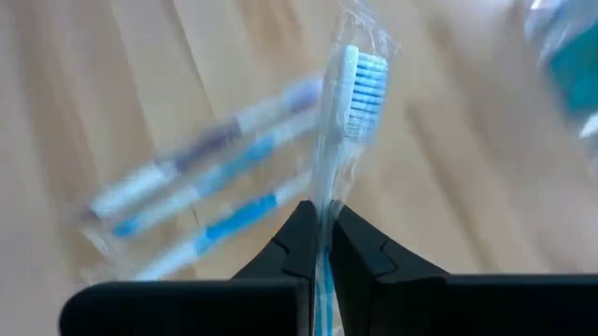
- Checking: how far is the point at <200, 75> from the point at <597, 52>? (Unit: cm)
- 27 cm.
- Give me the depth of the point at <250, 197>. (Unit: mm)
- 203 mm.
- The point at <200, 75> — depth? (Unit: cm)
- 22 cm.
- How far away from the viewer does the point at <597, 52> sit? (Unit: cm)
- 20 cm.
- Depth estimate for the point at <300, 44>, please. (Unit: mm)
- 231 mm.
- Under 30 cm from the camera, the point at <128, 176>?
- Yes.
